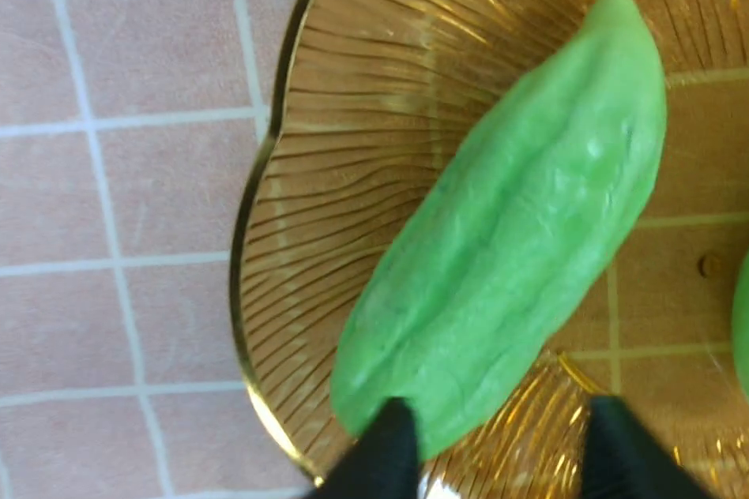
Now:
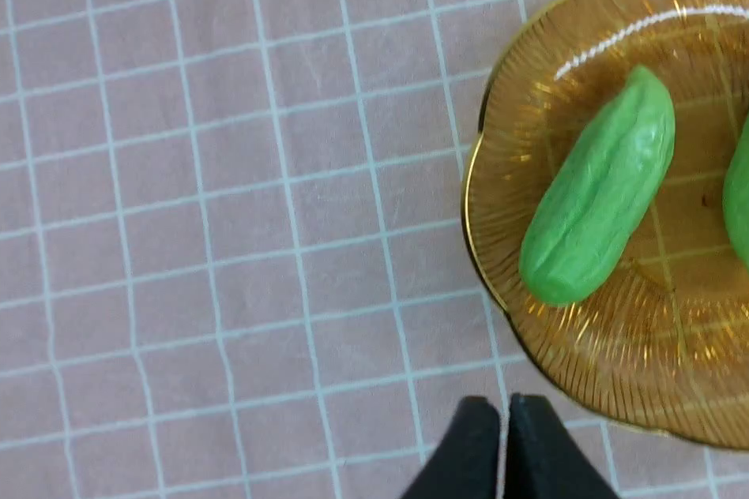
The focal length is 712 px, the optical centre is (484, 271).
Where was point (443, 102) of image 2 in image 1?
[230, 7]
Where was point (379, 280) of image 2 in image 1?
[113, 341]
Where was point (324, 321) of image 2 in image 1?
[15, 407]
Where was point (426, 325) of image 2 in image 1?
[200, 422]
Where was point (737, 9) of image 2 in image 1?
out of view
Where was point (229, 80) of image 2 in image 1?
out of view
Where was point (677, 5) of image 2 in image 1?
out of view
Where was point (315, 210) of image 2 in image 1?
out of view
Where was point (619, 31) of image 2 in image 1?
out of view
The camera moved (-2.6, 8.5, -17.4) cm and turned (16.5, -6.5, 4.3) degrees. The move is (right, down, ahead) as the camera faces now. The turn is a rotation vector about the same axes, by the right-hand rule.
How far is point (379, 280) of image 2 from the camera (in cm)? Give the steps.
In image 1: (113, 341)
Lens distortion: small
Without the rotation = (113, 341) rotated by (-16.5, 6.5, -4.3) degrees = (201, 577)
Shift in y = 577 - 280 = 297 px
Pixels from centre = 577 - 271 = 306 px
Depth = (focal length * move down - pixels from centre * move ahead) / shift = (712 * 8.5 - 306 * (-17.4)) / 297 = (6052 - (-5324.4)) / 297 = 11376.4 / 297 = 38.3 cm
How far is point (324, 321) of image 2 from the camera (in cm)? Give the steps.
In image 1: (15, 407)
Lens distortion: small
Without the rotation = (15, 407) rotated by (-16.5, 6.5, -4.3) degrees = (100, 656)
Shift in y = 656 - 321 = 335 px
Pixels from centre = 656 - 271 = 385 px
Depth = (focal length * move down - pixels from centre * move ahead) / shift = (712 * 8.5 - 385 * (-17.4)) / 335 = (6052 - (-6699)) / 335 = 12751 / 335 = 38.1 cm
